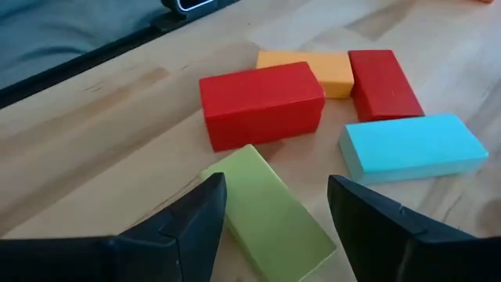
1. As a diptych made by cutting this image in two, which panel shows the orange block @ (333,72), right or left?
right
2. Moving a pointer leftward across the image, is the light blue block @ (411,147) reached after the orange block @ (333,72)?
no
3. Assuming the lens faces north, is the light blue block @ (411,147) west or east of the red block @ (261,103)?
east
